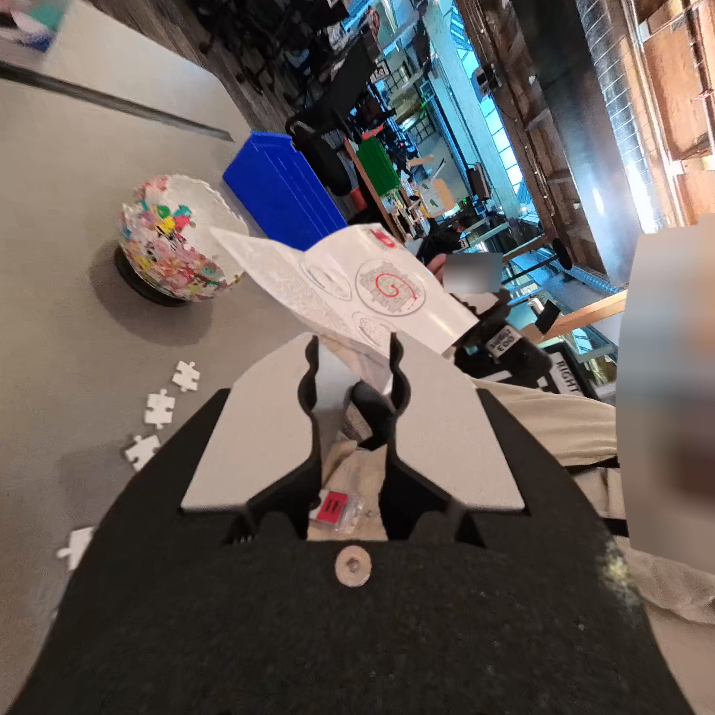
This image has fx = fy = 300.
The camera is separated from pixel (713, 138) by 91.6 in.
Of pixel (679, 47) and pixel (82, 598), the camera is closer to pixel (82, 598).
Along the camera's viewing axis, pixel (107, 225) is 13.4 in out.
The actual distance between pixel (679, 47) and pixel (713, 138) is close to 44.5 in.
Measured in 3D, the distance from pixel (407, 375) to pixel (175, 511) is 2.8 in.
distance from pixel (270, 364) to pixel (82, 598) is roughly 2.7 in
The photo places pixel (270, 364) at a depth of 4.1 in.
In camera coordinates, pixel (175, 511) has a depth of 2.4 in.
